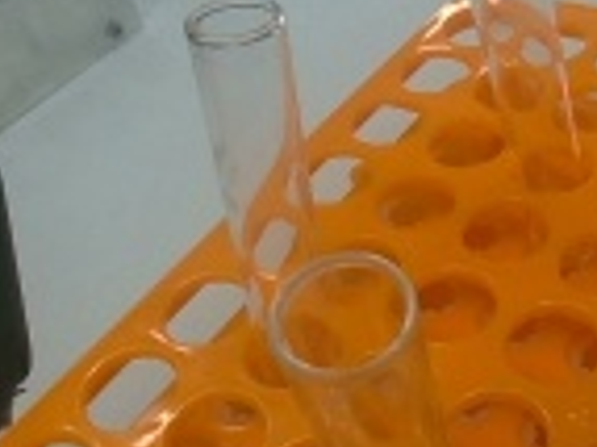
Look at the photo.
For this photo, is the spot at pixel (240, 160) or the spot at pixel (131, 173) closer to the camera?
Looking at the spot at pixel (240, 160) and the spot at pixel (131, 173), what sits nearer the lens is the spot at pixel (240, 160).
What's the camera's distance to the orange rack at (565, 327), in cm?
Seen from the camera, the orange rack at (565, 327) lies at a depth of 16.8 centimetres.
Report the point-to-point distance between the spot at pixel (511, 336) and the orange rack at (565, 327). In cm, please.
distance from the spot at pixel (511, 336) to the orange rack at (565, 327) is roughly 1.1 centimetres
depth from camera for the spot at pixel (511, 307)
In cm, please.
Seen from the camera, the spot at pixel (511, 307) lies at a depth of 17.1 centimetres.
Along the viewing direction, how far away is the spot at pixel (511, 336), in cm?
The depth at the spot at pixel (511, 336) is 16.7 centimetres.
